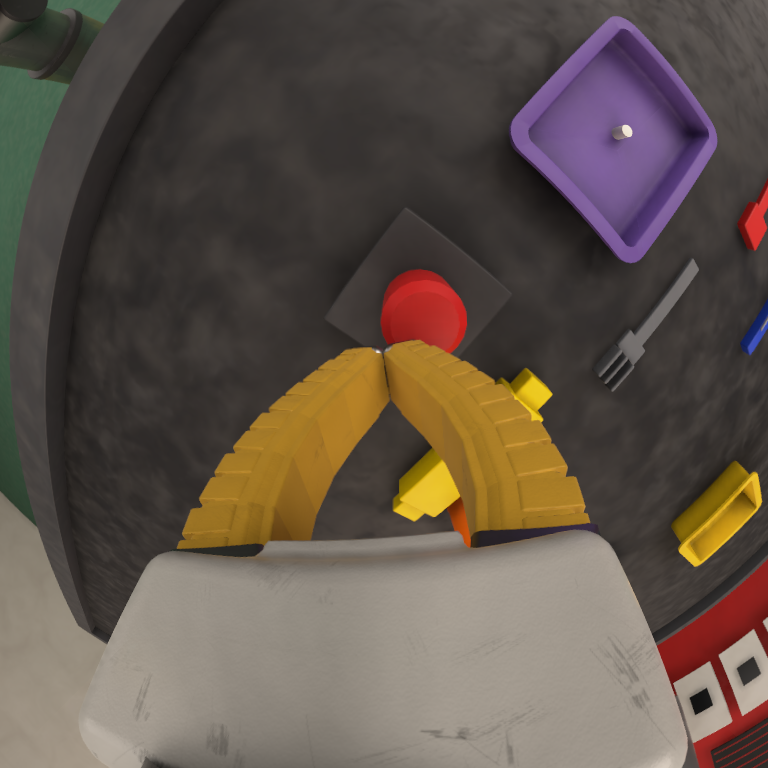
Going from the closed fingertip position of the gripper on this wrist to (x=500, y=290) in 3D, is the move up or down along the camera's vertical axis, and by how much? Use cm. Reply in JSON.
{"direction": "up", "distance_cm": 5.4}

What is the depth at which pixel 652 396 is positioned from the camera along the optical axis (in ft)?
0.92

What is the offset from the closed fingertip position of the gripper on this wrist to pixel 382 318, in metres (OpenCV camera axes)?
(-0.002, -0.028, 0.010)

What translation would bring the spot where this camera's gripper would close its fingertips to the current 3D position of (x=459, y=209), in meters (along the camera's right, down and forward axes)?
(0.051, -0.116, 0.049)

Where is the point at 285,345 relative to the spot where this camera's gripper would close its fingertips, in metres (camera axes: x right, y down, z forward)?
(-0.080, -0.025, 0.099)

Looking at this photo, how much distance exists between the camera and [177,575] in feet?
0.15

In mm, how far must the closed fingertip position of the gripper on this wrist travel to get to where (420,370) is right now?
40

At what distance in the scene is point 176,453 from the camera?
325mm

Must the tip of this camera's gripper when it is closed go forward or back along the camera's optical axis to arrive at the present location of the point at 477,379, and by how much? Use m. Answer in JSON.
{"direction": "back", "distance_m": 0.055}

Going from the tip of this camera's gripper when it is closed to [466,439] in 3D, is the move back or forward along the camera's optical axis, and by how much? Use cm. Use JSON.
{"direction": "back", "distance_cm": 7.8}

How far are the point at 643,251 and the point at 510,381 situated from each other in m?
0.15

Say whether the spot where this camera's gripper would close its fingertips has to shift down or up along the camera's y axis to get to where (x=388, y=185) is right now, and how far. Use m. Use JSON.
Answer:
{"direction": "up", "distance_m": 0.130}

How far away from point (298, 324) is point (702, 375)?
0.42 m

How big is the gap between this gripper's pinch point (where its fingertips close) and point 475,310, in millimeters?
85

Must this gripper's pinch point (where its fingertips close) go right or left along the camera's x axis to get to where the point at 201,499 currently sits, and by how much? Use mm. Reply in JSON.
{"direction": "left", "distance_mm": 50}

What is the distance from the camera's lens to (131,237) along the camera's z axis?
22.2 cm

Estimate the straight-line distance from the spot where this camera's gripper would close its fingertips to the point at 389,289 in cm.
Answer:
5.4

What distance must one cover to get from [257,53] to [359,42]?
7.6cm

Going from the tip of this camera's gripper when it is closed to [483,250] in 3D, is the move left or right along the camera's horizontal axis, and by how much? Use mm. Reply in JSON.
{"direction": "right", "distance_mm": 70}

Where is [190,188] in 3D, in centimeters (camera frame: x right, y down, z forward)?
(-14.9, -15.1, 20.8)
